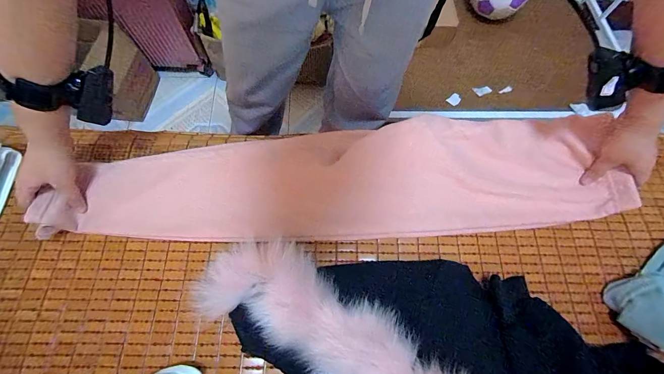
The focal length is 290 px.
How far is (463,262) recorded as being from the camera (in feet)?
1.485

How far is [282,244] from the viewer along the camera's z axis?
1.317 feet

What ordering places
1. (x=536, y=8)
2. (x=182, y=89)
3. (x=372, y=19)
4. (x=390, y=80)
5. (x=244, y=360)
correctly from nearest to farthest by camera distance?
(x=244, y=360) → (x=372, y=19) → (x=390, y=80) → (x=536, y=8) → (x=182, y=89)

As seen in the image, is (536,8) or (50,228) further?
(536,8)

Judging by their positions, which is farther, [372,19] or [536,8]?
[536,8]

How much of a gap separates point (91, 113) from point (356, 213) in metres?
0.386

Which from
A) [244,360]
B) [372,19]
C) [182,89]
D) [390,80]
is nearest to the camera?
[244,360]

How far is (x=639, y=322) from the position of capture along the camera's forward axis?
404 millimetres

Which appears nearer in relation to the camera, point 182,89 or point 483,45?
point 483,45

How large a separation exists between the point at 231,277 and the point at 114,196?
0.818 ft

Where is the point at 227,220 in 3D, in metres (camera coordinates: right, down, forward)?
(-0.165, 0.052, 0.460)

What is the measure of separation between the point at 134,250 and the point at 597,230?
74.9cm

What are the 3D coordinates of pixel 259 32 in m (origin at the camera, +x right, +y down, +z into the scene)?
(-0.121, -0.259, 0.486)

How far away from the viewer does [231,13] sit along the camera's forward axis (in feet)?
1.567

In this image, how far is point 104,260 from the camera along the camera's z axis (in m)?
0.437

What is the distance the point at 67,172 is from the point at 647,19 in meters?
0.740

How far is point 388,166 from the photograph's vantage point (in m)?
0.488

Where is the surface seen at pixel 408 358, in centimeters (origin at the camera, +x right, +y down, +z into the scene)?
(9.2, 20.7, 35.2)

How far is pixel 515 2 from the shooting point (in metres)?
1.012

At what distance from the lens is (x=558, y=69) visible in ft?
3.267

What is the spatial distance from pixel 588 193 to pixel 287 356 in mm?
519

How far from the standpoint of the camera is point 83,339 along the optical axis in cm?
40.2

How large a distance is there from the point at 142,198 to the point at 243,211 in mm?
166
